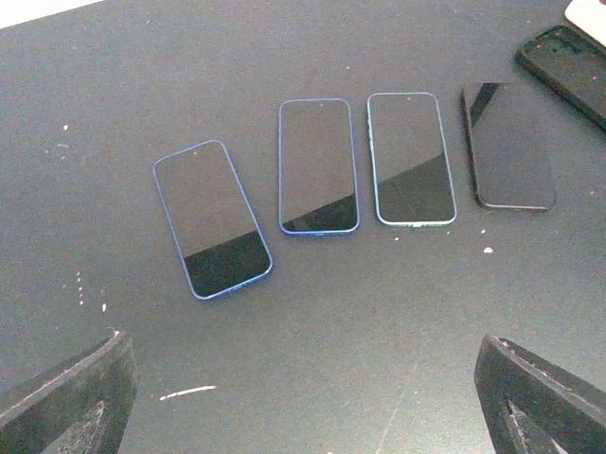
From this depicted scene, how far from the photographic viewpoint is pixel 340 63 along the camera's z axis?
16.23 inches

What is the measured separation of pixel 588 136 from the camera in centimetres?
36.9

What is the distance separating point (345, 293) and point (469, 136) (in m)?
0.201

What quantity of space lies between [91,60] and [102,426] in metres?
0.462

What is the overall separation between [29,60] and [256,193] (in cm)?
32.5

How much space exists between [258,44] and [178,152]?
167mm

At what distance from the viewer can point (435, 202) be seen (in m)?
0.335

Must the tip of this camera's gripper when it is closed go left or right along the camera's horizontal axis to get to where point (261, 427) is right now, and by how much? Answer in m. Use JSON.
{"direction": "left", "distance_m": 0.032}

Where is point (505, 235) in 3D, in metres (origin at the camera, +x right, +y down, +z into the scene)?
(0.179, 0.005, 0.329)

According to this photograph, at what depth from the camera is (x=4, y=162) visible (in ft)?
1.207

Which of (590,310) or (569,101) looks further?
(569,101)

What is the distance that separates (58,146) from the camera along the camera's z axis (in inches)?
14.76

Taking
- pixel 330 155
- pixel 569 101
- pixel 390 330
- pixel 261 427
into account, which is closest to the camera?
pixel 261 427

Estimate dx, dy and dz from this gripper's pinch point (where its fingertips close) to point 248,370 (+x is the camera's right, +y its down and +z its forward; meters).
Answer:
(-0.044, 0.076, 0.192)

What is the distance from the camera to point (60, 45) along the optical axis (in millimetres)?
433

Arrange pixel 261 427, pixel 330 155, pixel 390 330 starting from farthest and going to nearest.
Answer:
pixel 330 155 → pixel 390 330 → pixel 261 427

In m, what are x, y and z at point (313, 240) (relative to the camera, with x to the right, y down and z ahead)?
(0.009, 0.010, 0.330)

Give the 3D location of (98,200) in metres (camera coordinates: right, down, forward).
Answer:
(-0.194, -0.027, 0.349)

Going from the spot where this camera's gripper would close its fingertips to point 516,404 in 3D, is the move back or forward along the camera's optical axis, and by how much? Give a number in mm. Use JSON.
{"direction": "back", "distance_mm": 18}

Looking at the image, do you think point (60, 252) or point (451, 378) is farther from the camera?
point (60, 252)

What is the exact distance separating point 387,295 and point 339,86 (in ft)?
0.753

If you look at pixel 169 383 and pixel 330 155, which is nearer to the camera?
pixel 169 383

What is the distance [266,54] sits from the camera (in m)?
0.420

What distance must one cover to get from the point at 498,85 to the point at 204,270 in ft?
1.161

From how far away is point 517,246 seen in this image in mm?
325

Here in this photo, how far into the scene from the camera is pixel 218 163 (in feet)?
1.188

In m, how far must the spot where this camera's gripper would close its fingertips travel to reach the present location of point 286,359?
0.207
